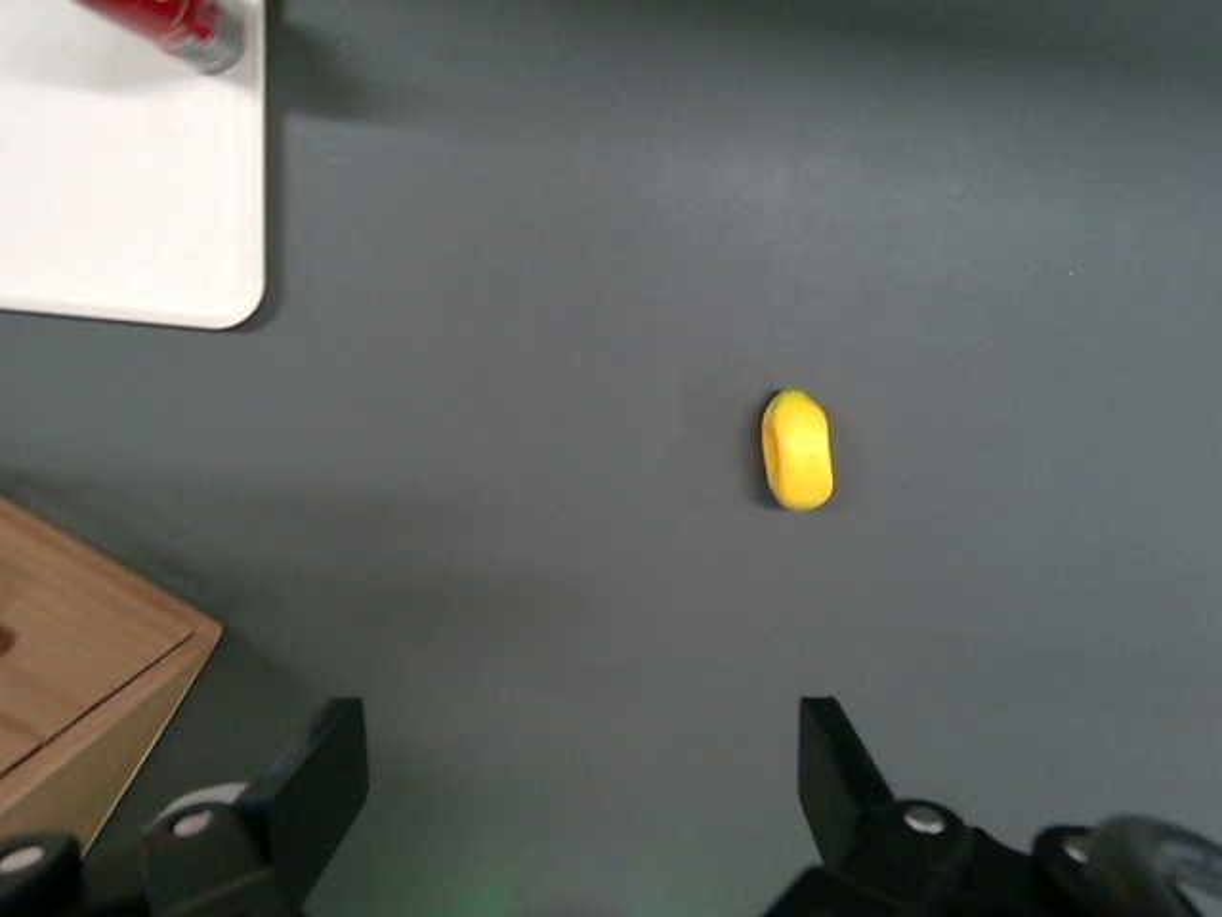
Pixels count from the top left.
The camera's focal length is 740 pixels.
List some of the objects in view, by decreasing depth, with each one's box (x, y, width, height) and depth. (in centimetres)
1. yellow object: [762, 390, 72, 122], 50.0 cm
2. white tray: [0, 0, 265, 329], 49.1 cm
3. wooden box: [0, 499, 221, 345], 45.9 cm

